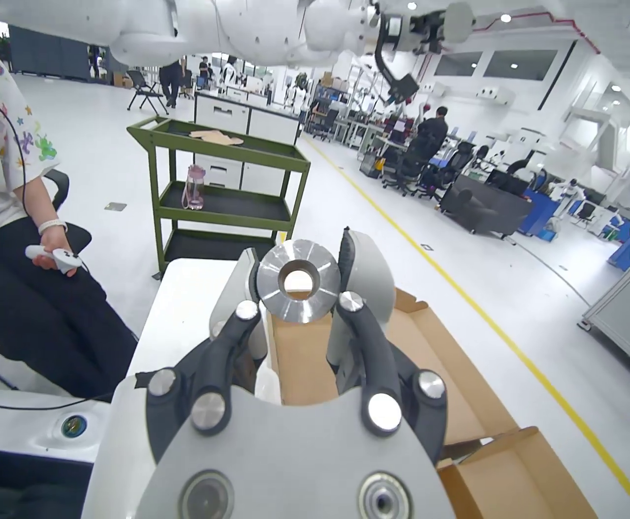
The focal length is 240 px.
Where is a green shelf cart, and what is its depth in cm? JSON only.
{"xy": [226, 206], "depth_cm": 121.9}
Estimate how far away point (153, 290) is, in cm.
122.2
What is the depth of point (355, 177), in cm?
390.6
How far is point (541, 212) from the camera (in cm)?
315.2
